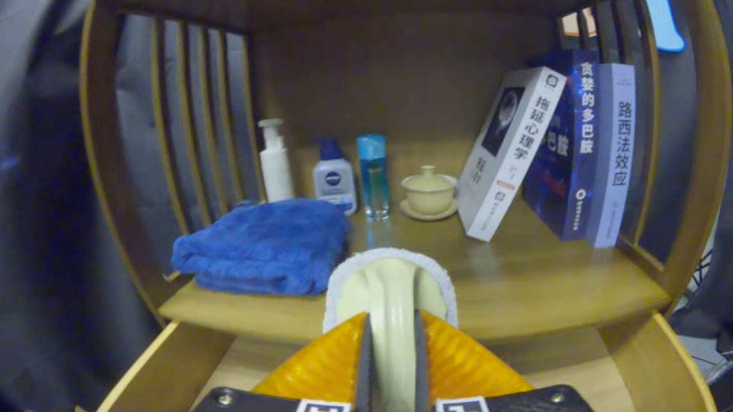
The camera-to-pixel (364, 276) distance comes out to 158 millimeters.
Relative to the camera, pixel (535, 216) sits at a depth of 444 millimeters.
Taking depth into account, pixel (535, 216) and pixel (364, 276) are 383 millimeters apart.
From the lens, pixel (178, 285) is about 326 millimeters away.
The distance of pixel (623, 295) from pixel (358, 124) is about 478 millimeters.
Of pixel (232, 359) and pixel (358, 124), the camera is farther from pixel (358, 124).
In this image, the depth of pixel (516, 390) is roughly 73 millimeters.
